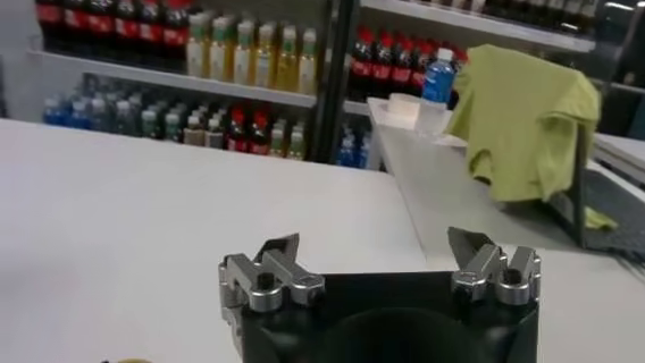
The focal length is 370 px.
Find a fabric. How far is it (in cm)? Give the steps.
Pixel: (528, 98)
Edge pixels: (496, 198), (540, 59)
Span in the image = sqrt((540 - 496)**2 + (198 - 59)**2) = 146 px
Actual span ~ 21.1 cm
Distance = focal length * actual span / span in the image = 370 * 21.1 / 146 = 53.5 cm
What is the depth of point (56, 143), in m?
0.512
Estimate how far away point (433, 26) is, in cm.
146.9
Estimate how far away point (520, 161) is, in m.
0.503
